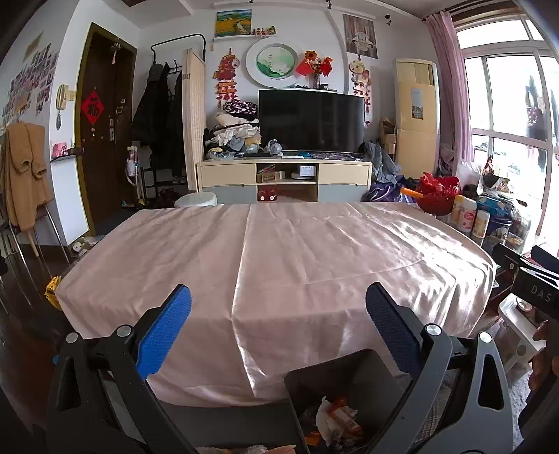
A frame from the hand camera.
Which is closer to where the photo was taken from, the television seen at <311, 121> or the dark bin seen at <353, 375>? The dark bin.
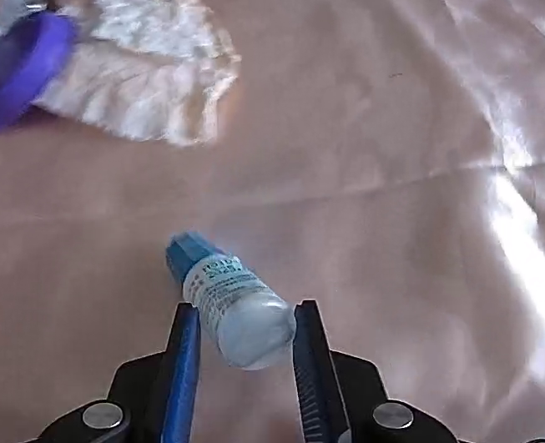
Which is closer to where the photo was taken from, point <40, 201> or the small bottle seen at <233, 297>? The small bottle seen at <233, 297>.
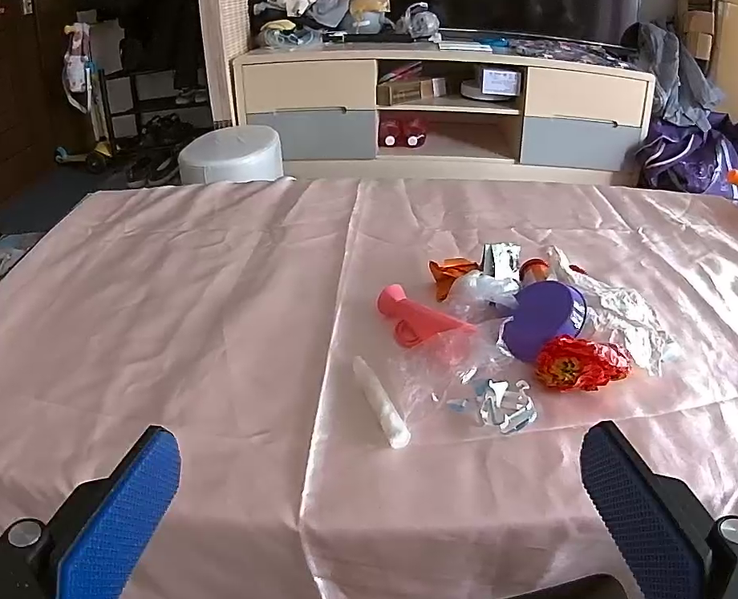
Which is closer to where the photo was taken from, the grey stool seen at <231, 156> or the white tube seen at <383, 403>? The white tube.
